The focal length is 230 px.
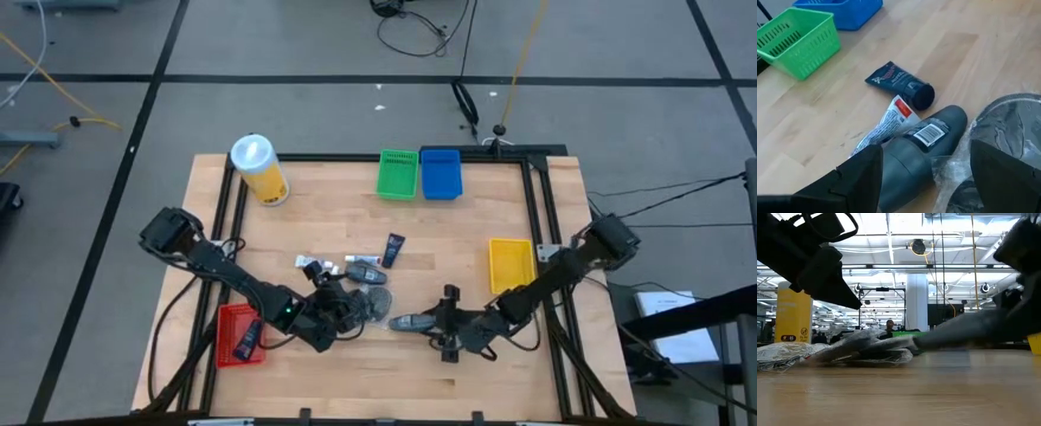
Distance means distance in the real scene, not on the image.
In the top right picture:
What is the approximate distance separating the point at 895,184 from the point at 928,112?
9.7cm

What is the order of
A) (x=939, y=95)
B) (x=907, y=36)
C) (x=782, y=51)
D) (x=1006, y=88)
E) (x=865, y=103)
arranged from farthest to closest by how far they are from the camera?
(x=782, y=51) > (x=907, y=36) > (x=865, y=103) > (x=939, y=95) > (x=1006, y=88)

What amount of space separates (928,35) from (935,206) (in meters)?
0.249

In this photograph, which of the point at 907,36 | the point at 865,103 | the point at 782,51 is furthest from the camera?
the point at 782,51

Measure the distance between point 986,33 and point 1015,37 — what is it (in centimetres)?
3.7

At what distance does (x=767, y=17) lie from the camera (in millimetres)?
2913

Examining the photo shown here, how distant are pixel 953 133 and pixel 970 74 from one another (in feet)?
0.304

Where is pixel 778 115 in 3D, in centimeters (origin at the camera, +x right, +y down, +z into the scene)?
(-17.0, 1.3, 32.1)

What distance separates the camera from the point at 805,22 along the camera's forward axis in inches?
16.60

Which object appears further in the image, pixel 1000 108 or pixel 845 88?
pixel 845 88

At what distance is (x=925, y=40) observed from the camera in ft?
1.083

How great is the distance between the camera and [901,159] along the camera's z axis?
0.172 meters

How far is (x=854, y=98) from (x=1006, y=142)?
0.192 m

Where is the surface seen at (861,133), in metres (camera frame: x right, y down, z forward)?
(-0.041, 0.030, 0.250)

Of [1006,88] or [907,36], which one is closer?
[1006,88]

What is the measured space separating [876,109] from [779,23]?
11.80 inches

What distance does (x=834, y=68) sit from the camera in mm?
356

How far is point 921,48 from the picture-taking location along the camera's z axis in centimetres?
32.0

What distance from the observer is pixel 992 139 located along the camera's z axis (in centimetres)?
16.5

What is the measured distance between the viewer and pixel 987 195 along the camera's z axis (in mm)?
86

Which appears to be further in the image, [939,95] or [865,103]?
[865,103]

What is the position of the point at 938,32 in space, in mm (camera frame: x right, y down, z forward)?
(59, -109, 333)

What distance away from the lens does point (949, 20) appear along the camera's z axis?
1.129ft
